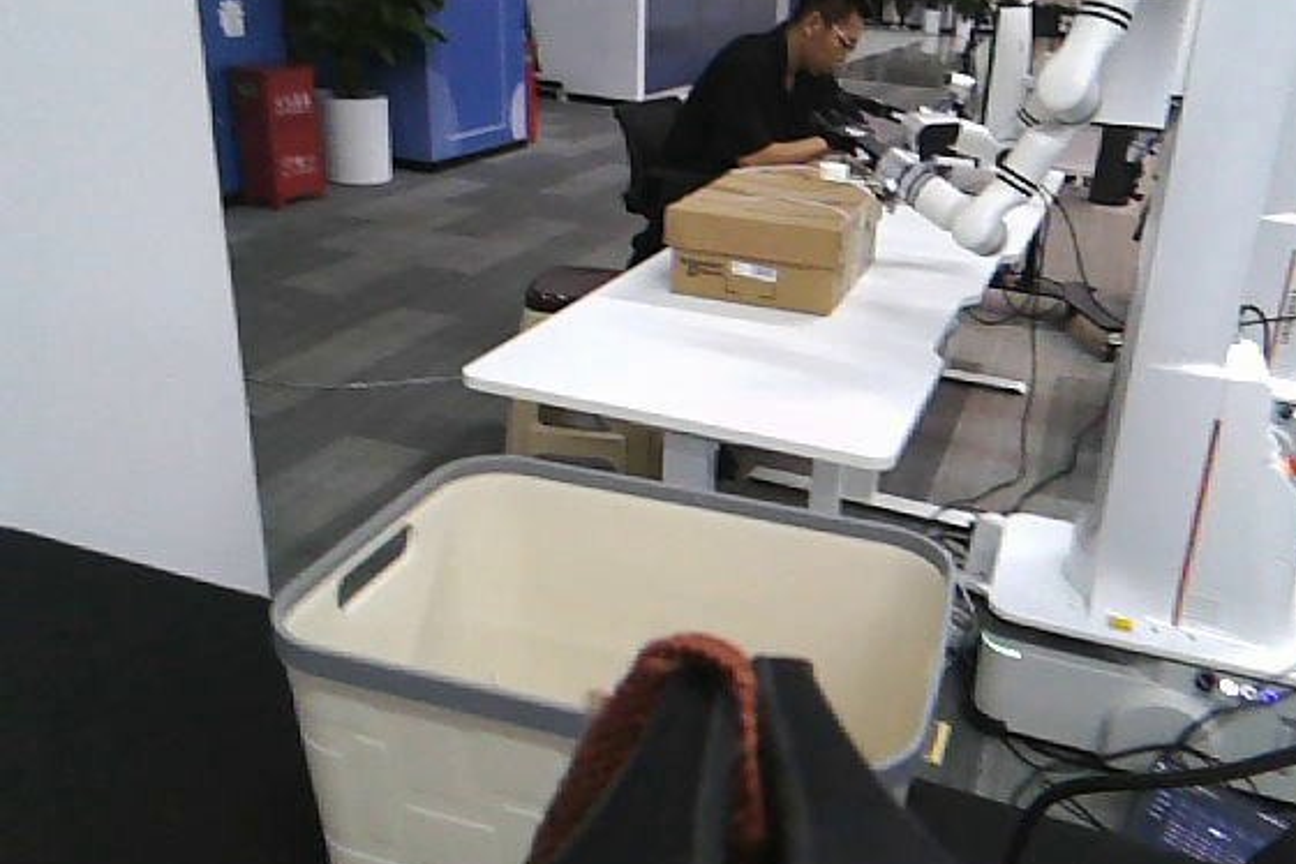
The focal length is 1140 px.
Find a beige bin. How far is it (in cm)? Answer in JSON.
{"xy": [581, 634], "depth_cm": 80.6}
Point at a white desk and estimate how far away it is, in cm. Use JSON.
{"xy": [740, 363], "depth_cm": 161.4}
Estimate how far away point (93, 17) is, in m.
1.178
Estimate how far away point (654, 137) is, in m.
3.214
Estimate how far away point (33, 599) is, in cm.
96.3
